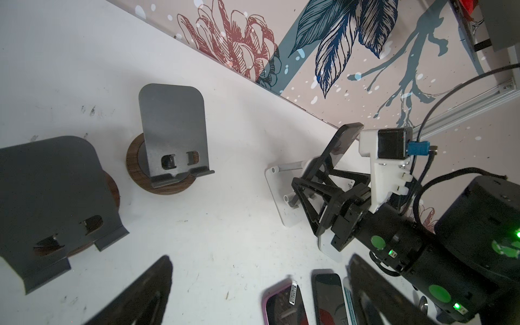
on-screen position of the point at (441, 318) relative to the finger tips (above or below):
below
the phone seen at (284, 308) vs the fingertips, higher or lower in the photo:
lower
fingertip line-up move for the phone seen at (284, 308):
right by 3.7 cm and down by 21.2 cm
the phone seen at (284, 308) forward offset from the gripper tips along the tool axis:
8.1 cm
